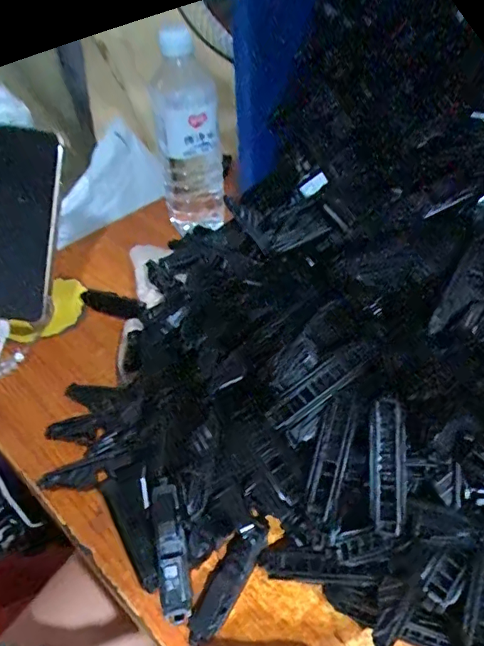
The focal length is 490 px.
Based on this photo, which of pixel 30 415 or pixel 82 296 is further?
pixel 82 296

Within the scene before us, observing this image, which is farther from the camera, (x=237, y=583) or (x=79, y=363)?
(x=79, y=363)

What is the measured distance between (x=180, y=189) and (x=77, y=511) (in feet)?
1.161

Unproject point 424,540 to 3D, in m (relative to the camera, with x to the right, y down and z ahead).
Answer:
(0.103, 0.122, 0.279)

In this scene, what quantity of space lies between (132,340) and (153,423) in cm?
9.6

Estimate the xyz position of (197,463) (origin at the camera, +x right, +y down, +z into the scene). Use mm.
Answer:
(-30, 92, 326)

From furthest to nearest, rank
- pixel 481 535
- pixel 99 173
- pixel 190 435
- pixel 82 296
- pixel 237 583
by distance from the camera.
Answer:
pixel 99 173 → pixel 82 296 → pixel 190 435 → pixel 237 583 → pixel 481 535

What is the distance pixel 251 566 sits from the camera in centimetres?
30.9

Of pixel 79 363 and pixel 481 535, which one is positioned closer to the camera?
pixel 481 535

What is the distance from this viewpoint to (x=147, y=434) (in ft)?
1.192

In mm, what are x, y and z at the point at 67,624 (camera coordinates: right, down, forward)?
(-135, 234, 383)

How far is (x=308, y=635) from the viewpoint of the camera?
29.0 cm

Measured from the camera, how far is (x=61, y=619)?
38.4 centimetres

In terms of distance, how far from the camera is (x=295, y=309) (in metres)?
0.345

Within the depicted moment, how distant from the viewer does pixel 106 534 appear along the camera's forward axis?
332mm

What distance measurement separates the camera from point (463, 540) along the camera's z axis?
274mm

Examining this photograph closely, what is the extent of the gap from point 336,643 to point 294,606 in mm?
30

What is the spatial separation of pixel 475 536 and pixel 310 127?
315mm

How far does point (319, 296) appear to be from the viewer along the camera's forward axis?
34.2 cm

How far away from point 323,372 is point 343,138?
0.677 ft

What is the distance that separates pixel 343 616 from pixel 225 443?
4.83 inches

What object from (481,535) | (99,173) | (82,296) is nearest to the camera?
(481,535)

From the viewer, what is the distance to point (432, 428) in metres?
0.284
